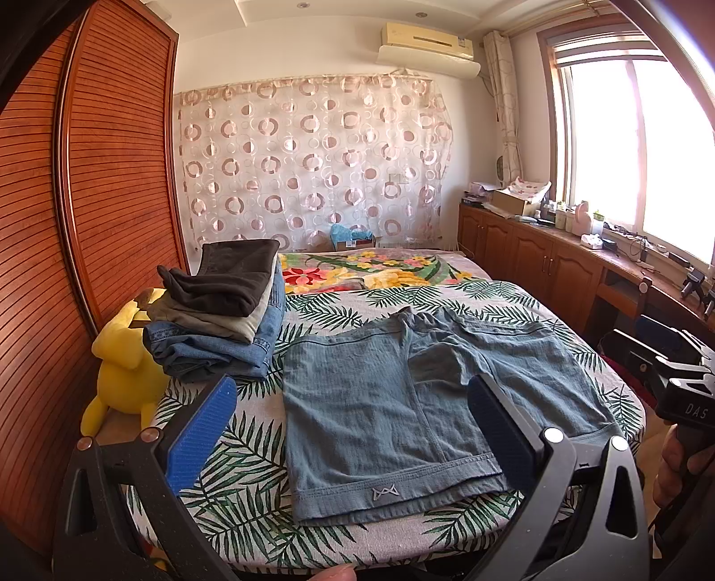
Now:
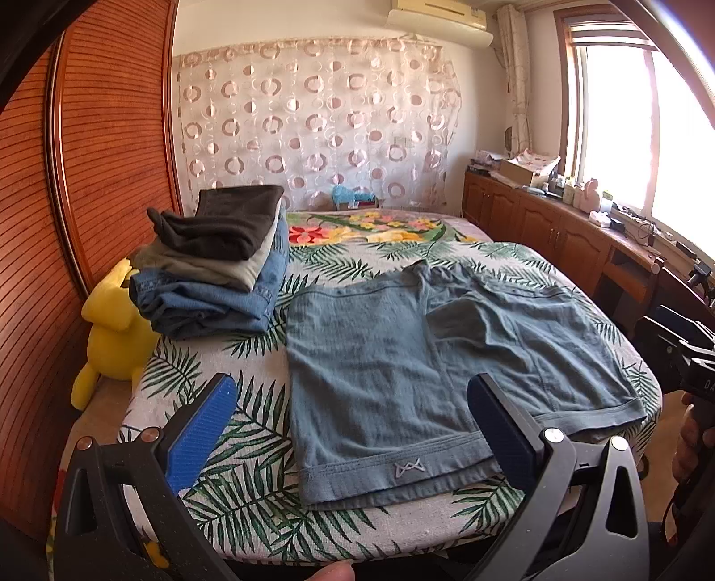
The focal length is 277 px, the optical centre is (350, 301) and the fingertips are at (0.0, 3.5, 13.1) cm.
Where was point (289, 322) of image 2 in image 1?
[285, 369]
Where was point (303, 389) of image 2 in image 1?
[296, 427]
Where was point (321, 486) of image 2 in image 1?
[310, 506]
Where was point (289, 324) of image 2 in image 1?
[285, 371]
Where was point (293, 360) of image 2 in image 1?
[288, 403]
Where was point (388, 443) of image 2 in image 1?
[368, 472]
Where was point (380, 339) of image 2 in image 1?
[364, 383]
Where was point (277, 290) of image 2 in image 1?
[274, 340]
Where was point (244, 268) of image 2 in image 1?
[245, 323]
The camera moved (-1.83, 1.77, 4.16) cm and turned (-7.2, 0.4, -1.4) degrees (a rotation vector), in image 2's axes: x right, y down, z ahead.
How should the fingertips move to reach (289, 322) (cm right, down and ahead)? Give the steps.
In image 1: (285, 369)
Lens distortion: too large to triangulate
Estimated depth: about 30.4 cm
Right of the camera = (x - centre x) * depth / focal length = (289 - 350) * 30.4 / 277 = -6.7 cm
Down from the camera = (y - centre y) * depth / focal length = (322 - 301) * 30.4 / 277 = 2.3 cm
From the fingertips = (right, down, depth) - fingertips = (-6.7, 2.3, 30.4) - (0.0, 3.5, 13.1) = (-6.7, -1.2, 17.3) cm
Between the fingers? no
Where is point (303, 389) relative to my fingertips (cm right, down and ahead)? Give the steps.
In image 1: (296, 427)
Lens distortion: small
Corrected for the turn = (296, 427) rotated by (7.2, -0.4, 1.4) degrees = (294, 386)
Shift in x = 294 - 303 = -9 px, too small to triangulate
Estimated depth: about 23.1 cm
Right of the camera: about -4.1 cm
Down from the camera: about 7.7 cm
From the fingertips = (right, down, depth) - fingertips = (-4.1, 7.7, 23.1) - (0.0, 3.5, 13.1) = (-4.1, 4.2, 10.0) cm
Between the fingers? no
